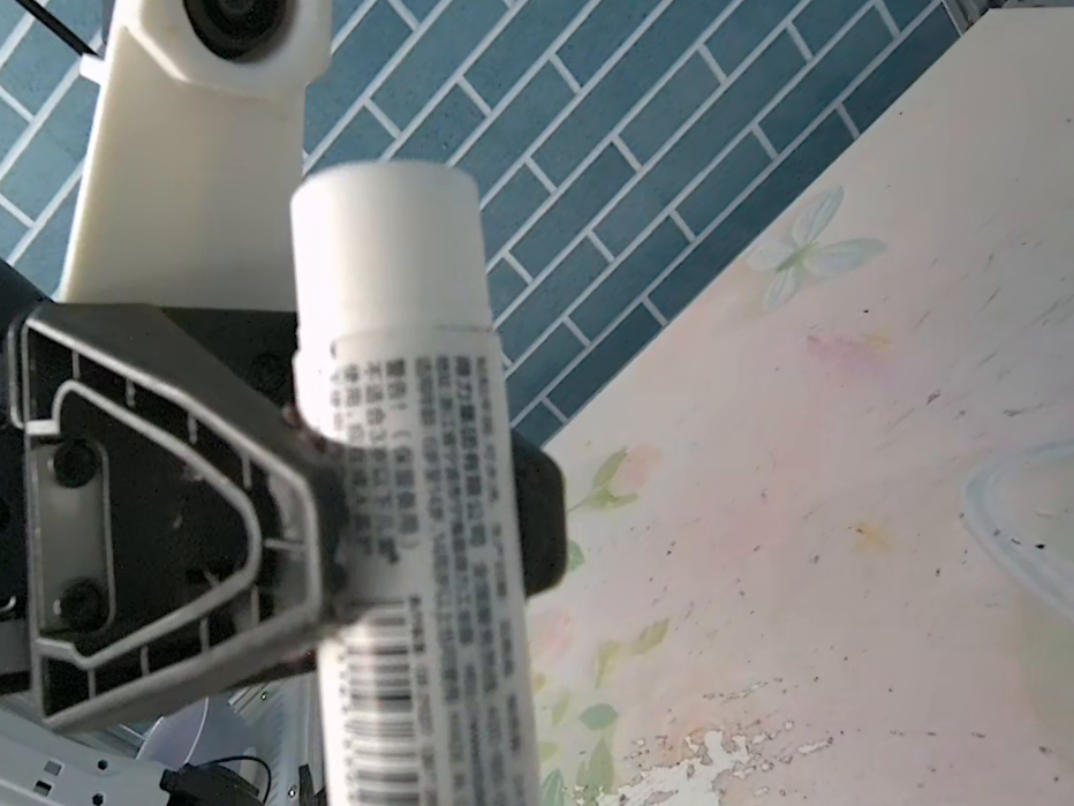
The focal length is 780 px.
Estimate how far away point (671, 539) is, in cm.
50.6
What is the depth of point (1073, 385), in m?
0.372
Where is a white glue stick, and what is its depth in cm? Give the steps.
Position in the image: (396, 371)
Edge pixels: (351, 623), (522, 608)
Apparent size = sqrt((522 - 351)**2 + (623 - 608)**2) = 172 px
Actual size ~ 1.9 cm
Depth = focal length * actual size / apparent size = 780 * 1.9 / 172 = 8.6 cm
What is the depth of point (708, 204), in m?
0.685
